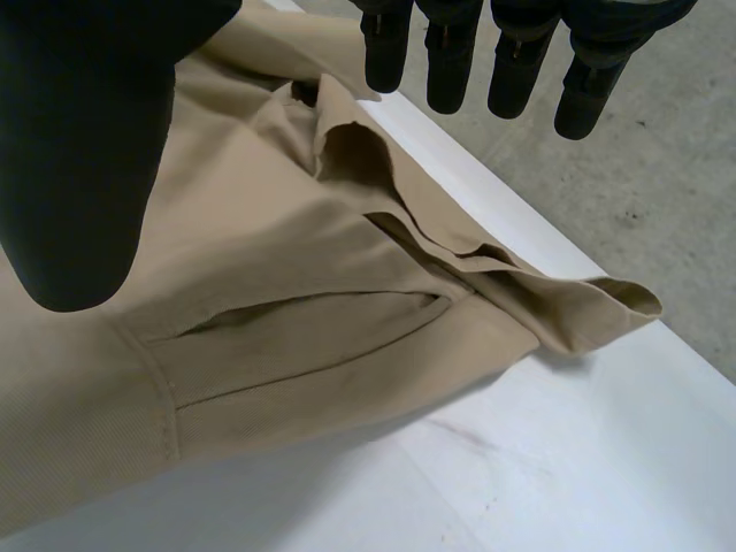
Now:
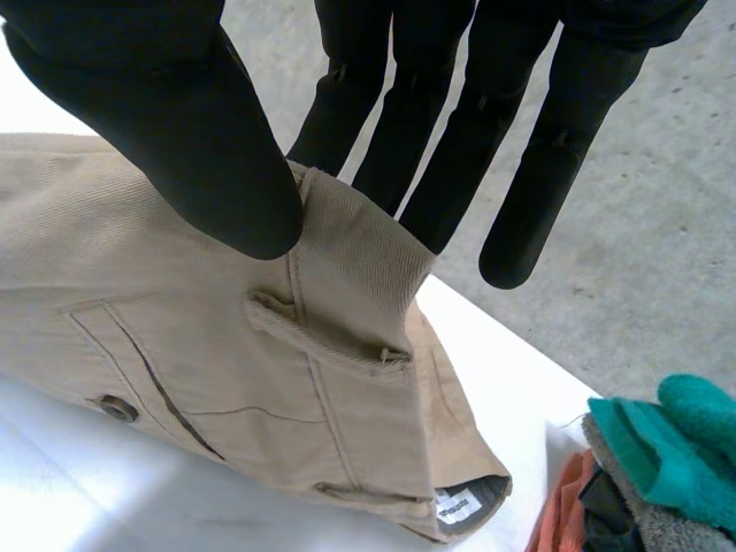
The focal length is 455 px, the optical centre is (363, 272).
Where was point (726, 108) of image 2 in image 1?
out of view
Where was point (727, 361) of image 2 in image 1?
out of view
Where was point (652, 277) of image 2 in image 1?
out of view
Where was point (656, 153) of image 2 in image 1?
out of view
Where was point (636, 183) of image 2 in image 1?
out of view
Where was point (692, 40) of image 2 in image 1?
out of view
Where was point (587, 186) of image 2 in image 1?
out of view
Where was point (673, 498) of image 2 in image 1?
out of view
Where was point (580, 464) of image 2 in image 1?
out of view
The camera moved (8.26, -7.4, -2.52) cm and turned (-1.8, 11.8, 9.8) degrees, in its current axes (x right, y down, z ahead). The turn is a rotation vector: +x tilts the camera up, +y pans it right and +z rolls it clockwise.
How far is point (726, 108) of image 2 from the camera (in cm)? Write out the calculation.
In image 1: out of view, so can't triangulate
Estimated depth ~ 51.6 cm
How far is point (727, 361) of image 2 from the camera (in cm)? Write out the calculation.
In image 1: out of view, so can't triangulate
Estimated depth ~ 59.5 cm
